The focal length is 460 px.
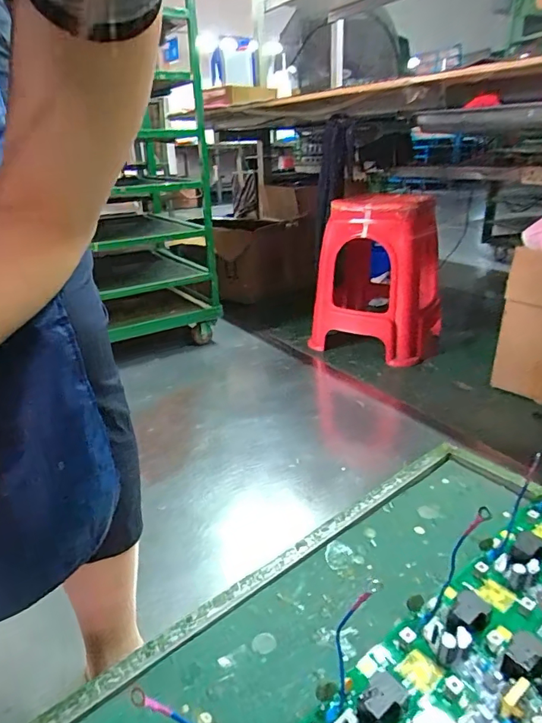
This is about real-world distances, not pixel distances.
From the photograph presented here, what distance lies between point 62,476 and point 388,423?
41.90 inches

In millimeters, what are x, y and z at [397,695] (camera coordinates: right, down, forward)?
(93, 246, 341)

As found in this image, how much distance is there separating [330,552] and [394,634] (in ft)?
0.344

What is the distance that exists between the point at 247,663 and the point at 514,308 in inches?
44.09

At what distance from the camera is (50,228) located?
10.98 inches

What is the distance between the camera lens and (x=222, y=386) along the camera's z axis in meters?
1.541

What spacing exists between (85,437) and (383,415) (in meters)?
1.076

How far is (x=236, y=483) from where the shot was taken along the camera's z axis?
0.984 meters

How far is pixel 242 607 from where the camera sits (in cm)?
43.7

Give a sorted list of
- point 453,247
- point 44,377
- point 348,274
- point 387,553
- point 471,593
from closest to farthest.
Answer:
point 44,377 < point 471,593 < point 387,553 < point 348,274 < point 453,247

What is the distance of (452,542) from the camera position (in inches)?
20.00

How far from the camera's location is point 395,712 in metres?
0.336

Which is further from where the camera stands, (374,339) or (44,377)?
(374,339)

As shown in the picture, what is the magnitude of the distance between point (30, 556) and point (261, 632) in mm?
209

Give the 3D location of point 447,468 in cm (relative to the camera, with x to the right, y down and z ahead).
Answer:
(24.2, 14.7, 63.7)

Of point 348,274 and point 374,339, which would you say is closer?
point 374,339

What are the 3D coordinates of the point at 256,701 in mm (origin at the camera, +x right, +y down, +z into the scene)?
(-11, 266, 364)

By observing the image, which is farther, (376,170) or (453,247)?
(453,247)

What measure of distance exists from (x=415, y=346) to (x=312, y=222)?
865 mm

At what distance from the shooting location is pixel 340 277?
1.844 m

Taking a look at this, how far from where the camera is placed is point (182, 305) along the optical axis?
171.5 cm

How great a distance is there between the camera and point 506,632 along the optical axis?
401 millimetres

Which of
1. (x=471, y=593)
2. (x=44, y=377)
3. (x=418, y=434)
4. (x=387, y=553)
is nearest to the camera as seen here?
(x=44, y=377)
